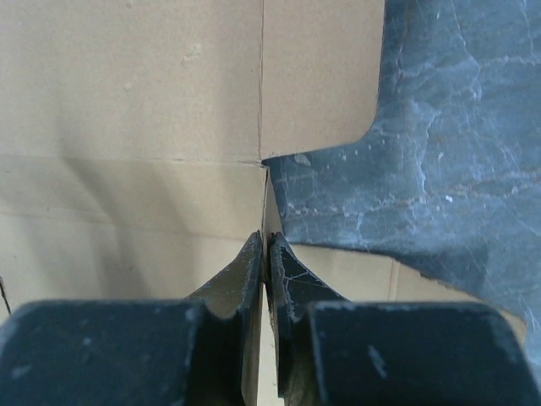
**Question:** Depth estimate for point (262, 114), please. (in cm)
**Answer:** 16.8 cm.

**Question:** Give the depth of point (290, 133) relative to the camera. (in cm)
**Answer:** 16.6 cm.

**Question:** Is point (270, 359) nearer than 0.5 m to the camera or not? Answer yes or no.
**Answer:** Yes.

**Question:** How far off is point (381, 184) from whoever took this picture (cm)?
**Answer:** 16.8 cm.

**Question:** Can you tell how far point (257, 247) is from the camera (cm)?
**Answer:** 12.3 cm.

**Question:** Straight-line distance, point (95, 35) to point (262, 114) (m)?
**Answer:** 0.106 m.

